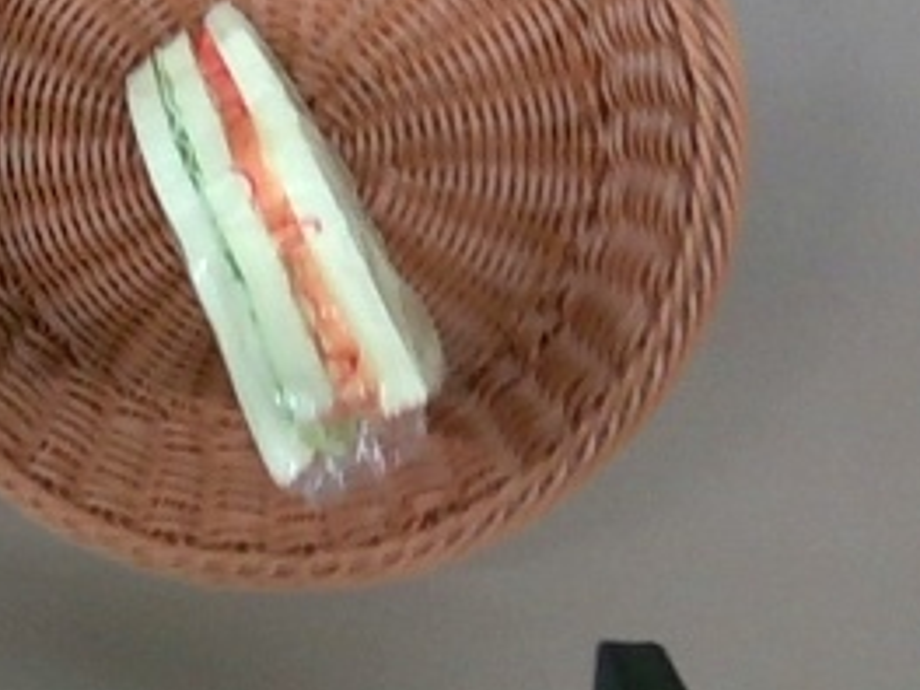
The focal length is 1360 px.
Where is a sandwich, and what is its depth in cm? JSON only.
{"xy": [327, 348], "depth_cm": 37.7}
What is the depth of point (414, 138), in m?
0.46
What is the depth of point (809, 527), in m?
0.51
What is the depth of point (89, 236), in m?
0.47
